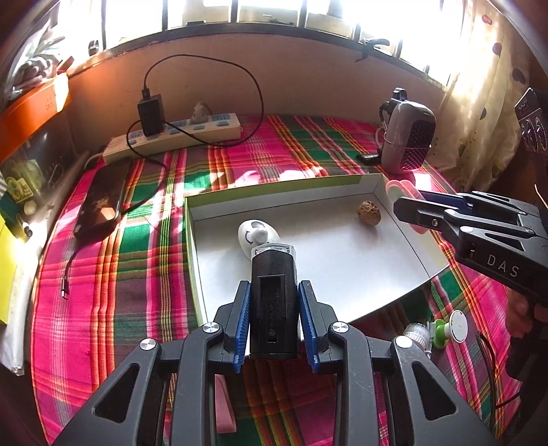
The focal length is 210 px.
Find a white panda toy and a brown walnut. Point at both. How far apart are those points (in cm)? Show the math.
White panda toy: at (255, 235), depth ≈ 18.0 cm
Brown walnut: at (368, 213), depth ≈ 21.5 cm
Offset in the image plane ≈ 12.2 cm
Depth offset = 21.5 - 18.0 = 3.5 cm
Straight-line distance = √(offset in the image plane² + depth offset²) = √(12.2² + 3.5²) = 12.7 cm
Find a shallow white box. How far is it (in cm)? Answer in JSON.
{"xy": [404, 237], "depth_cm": 22.7}
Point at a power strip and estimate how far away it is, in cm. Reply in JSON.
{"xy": [171, 134], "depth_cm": 29.5}
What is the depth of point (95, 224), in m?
0.182
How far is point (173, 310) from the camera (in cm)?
15.5
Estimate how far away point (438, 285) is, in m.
0.188
